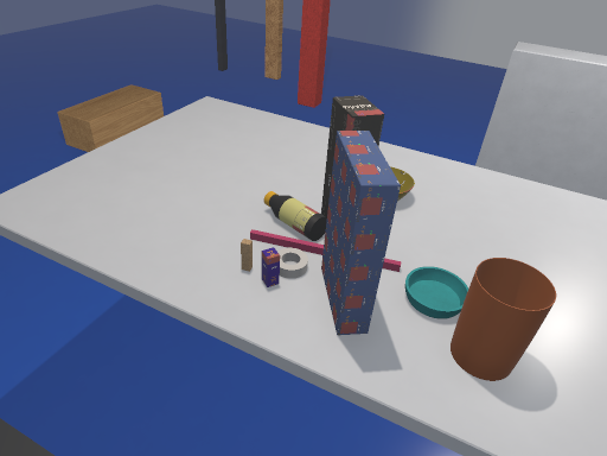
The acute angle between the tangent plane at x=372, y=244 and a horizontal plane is 90 degrees.
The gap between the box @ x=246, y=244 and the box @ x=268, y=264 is 3 cm.
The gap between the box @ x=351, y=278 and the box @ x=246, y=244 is 12 cm.
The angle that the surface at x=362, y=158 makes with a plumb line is 90 degrees.
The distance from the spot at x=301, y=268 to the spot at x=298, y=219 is 11 cm.
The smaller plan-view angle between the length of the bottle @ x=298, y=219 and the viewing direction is 48 degrees.
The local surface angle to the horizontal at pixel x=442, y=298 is 0 degrees.
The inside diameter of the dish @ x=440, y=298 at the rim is 9 cm.
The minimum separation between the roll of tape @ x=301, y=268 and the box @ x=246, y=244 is 4 cm.
